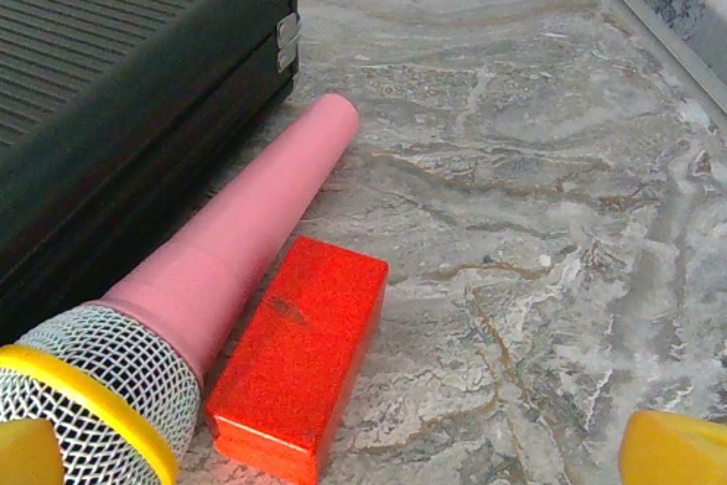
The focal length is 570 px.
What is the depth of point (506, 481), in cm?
15.6
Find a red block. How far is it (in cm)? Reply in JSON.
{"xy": [273, 409], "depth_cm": 13.7}
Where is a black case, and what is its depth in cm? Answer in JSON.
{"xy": [68, 59], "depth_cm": 16.4}
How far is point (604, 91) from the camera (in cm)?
27.4
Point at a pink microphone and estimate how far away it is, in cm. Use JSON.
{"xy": [115, 369], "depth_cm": 12.5}
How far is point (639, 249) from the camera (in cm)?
21.1
